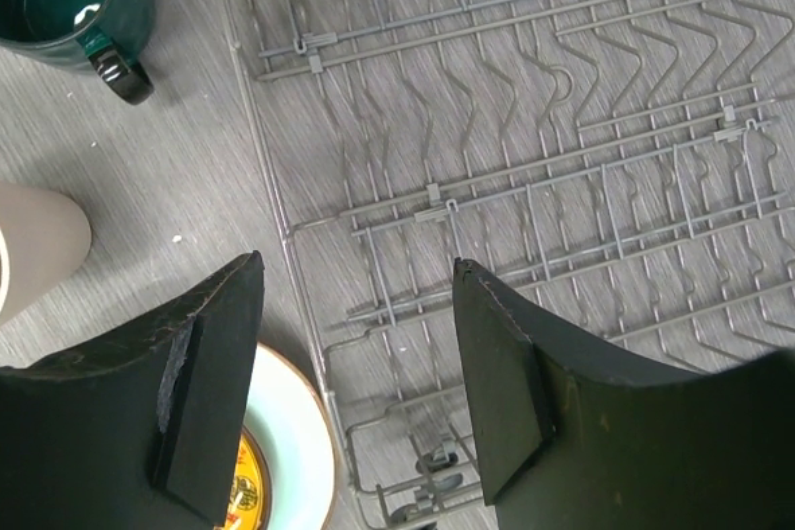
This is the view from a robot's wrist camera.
If the robot kept only the right half of the image, would the beige handleless cup at (10, 241) still be visible?
no
To move the dish rack at (518, 78) toward the frame edge it is already nearest, should the wrist yaw right or left?
left
If I add a logo on one half, which half makes it overlap the beige handleless cup at (10, 241), left or right?
left
